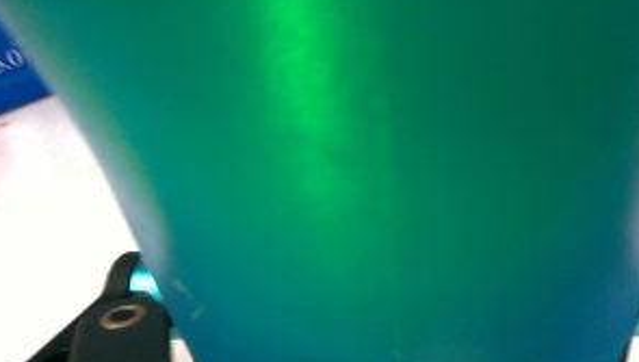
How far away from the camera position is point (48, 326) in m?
0.184

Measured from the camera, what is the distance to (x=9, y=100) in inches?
12.30

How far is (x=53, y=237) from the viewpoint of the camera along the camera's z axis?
222 millimetres

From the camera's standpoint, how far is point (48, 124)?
0.974 ft

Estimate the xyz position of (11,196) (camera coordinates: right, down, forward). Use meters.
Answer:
(-0.159, 0.008, 0.249)

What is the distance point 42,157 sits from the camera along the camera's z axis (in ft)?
0.894

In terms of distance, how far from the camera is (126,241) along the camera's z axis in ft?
0.696

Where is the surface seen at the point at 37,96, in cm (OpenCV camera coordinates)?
(-18.5, -5.5, 31.9)

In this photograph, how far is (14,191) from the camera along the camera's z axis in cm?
25.1

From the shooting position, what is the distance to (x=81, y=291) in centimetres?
19.6

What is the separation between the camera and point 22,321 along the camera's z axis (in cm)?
18.8

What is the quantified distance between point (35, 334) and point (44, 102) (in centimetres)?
19.0

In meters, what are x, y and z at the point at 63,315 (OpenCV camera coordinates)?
(-0.100, 0.053, 0.187)
